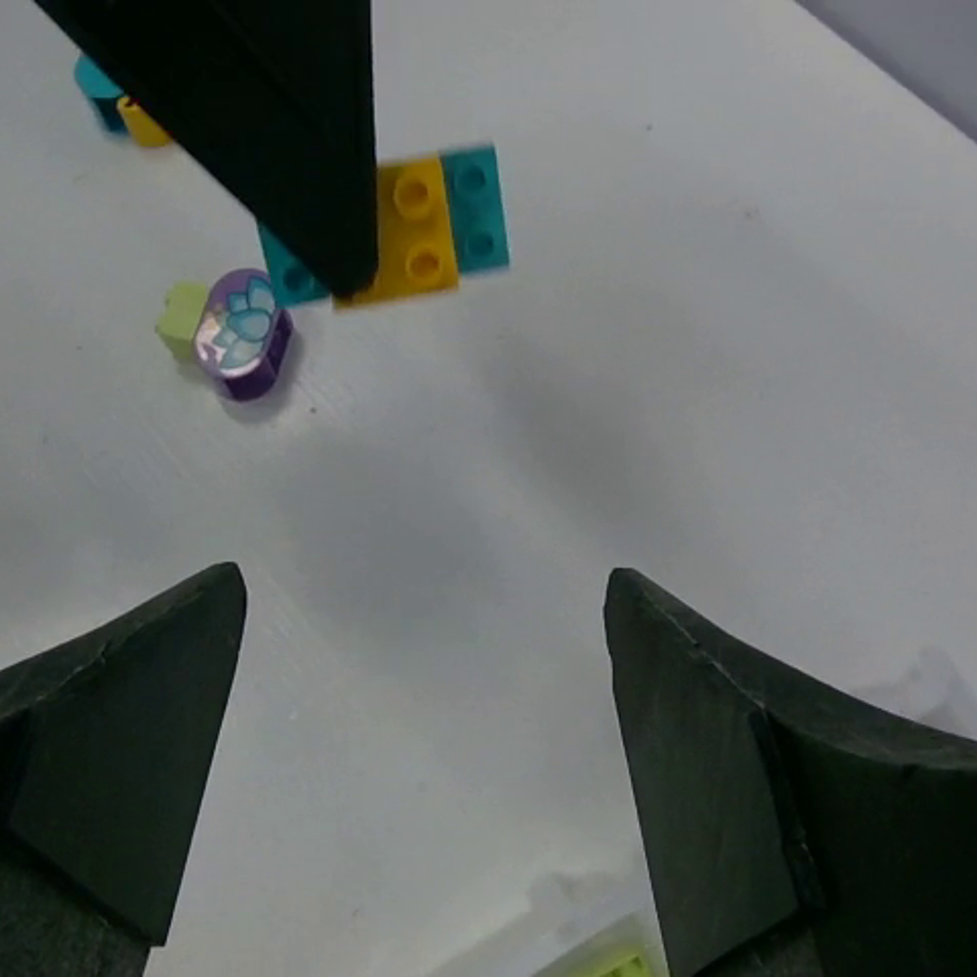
If both were identical tools, which would look smaller to this wrist camera, the purple lego at pixel <241, 340> or the teal lego at pixel <471, 182>?
Answer:
the purple lego
Using a heat-style depth colormap where near is light and far is dark, would the purple lego at pixel <241, 340> or the teal lego at pixel <471, 182> be the darker patch? Answer the teal lego at pixel <471, 182> or the purple lego at pixel <241, 340>.
Answer:
the purple lego
If the purple lego at pixel <241, 340> tows the teal lego at pixel <471, 182> behind it, which way is the pair heading in the image, left or right?
Answer:
left
If this photo were mirrored horizontally, on which side of the gripper would the purple lego at pixel <241, 340> appear, right or left?
Answer:
right
